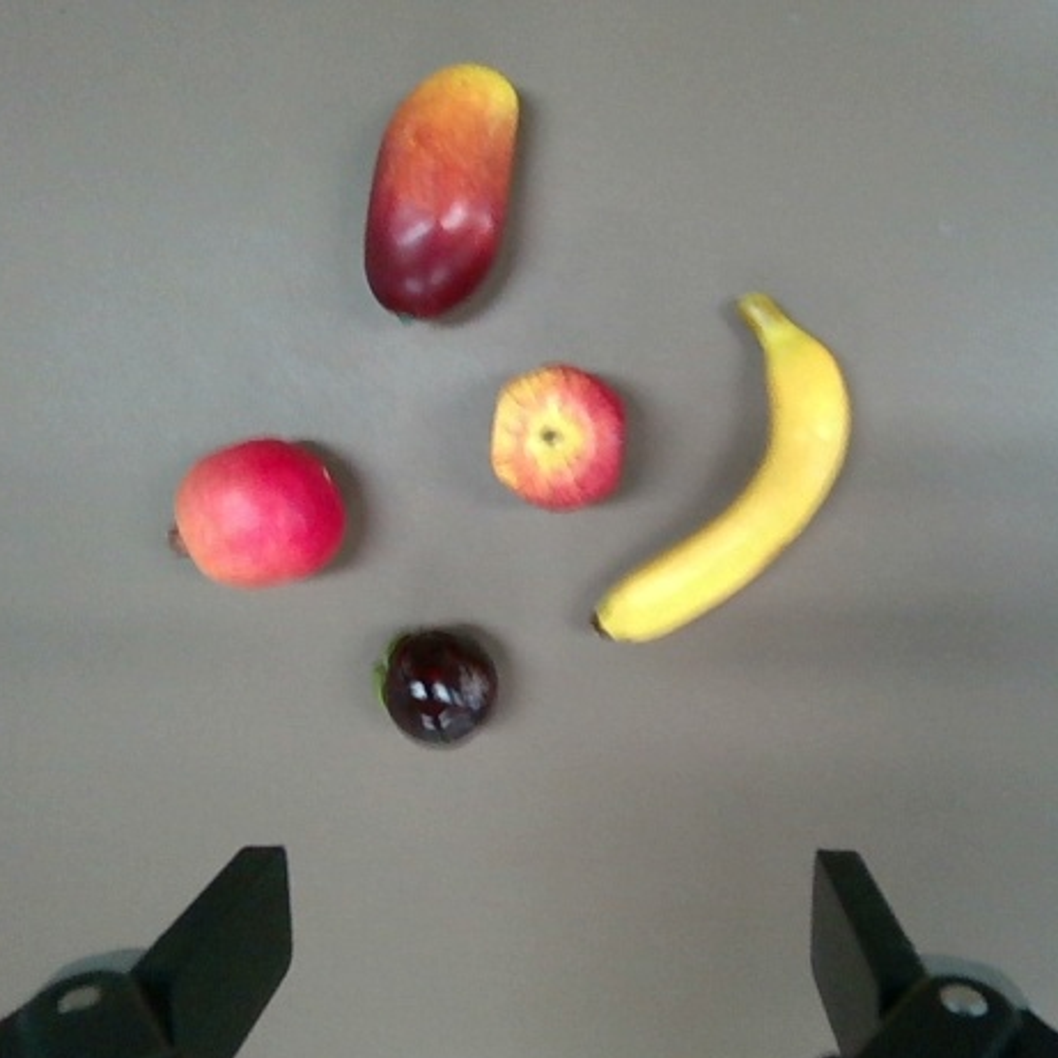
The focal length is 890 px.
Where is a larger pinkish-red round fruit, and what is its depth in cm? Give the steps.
Pixel: (260, 512)
Opposite edges: (173, 512), (347, 512)
Apparent span = 347 - 173 = 174 px
Real span ≈ 8.1 cm
Distance from the camera = focal length * real span / apparent span = 890 * 8.1 / 174 = 41.4 cm
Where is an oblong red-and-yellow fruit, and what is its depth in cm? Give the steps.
Pixel: (441, 191)
Opposite edges: (420, 318), (462, 65)
Apparent span = sqrt((462 - 420)^2 + (318 - 65)^2) = 256 px
Real span ≈ 11.8 cm
Distance from the camera = focal length * real span / apparent span = 890 * 11.8 / 256 = 41.0 cm
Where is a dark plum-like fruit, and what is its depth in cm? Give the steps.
Pixel: (439, 685)
Opposite edges: (438, 629), (438, 744)
Apparent span = 744 - 629 = 115 px
Real span ≈ 5.9 cm
Distance from the camera = focal length * real span / apparent span = 890 * 5.9 / 115 = 45.7 cm
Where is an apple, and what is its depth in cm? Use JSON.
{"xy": [556, 437], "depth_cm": 41.4}
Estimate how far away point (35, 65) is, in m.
0.455
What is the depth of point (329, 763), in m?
0.510
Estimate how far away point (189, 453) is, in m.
0.484
